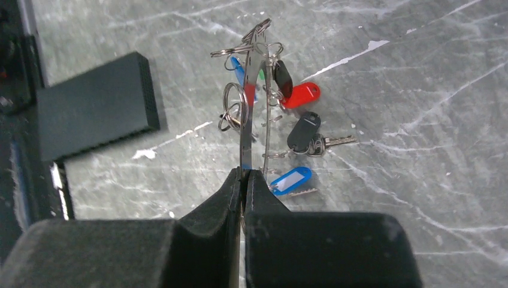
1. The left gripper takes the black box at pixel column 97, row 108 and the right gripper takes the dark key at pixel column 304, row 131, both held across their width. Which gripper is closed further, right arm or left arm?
right arm
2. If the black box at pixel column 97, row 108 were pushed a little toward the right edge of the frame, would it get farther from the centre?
no
